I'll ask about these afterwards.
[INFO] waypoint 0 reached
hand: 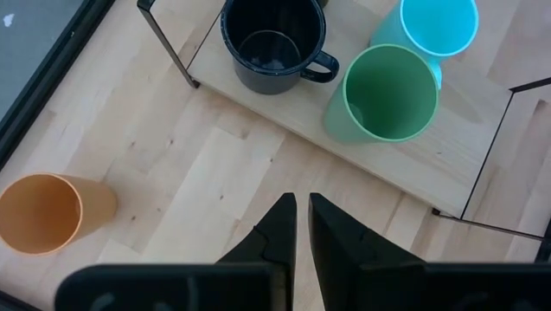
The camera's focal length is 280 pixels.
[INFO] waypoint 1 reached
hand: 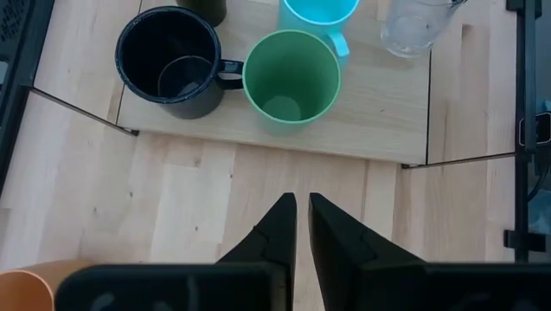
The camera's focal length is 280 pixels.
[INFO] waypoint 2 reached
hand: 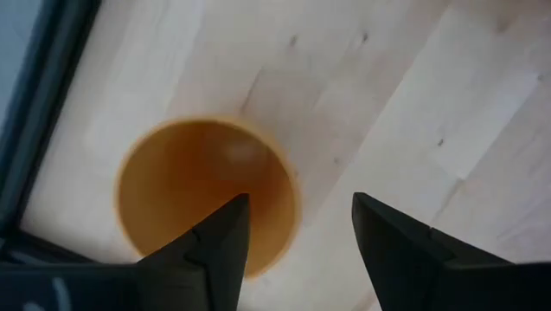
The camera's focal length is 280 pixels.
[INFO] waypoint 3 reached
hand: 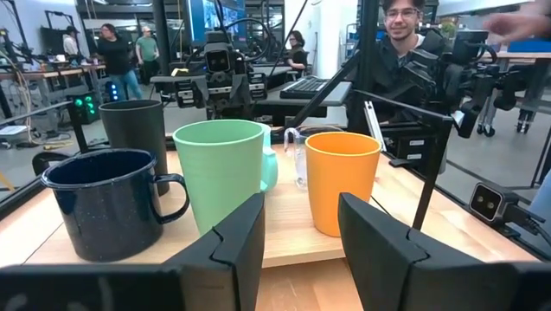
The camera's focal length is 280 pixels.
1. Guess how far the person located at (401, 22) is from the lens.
150.0cm
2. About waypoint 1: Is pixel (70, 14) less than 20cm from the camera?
Nope
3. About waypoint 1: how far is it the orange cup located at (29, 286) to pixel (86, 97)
24.5cm
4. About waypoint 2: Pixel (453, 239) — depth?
6.8cm
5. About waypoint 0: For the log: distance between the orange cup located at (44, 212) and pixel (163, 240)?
13.2cm
